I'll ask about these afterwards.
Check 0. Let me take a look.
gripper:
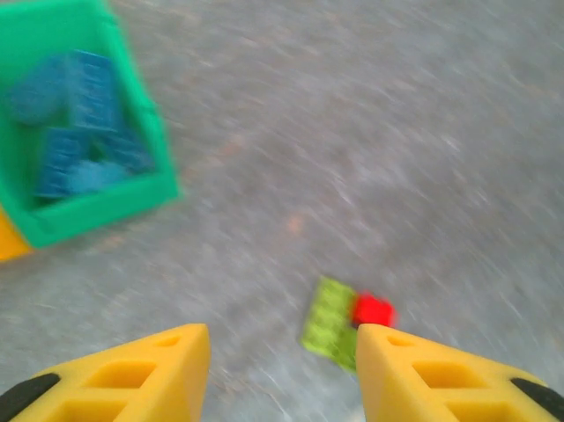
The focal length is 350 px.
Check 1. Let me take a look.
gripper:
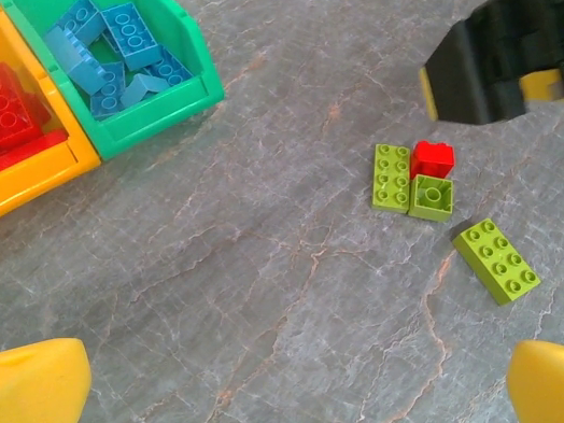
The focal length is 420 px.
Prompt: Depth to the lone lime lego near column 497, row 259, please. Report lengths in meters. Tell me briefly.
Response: The distance between the lens and the lone lime lego near column 497, row 259 is 0.336m.

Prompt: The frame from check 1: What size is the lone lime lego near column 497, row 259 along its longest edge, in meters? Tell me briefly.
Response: Judging from the image, the lone lime lego near column 497, row 259 is about 0.064m long.

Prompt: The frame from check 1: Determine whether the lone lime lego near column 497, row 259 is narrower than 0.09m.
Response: Yes

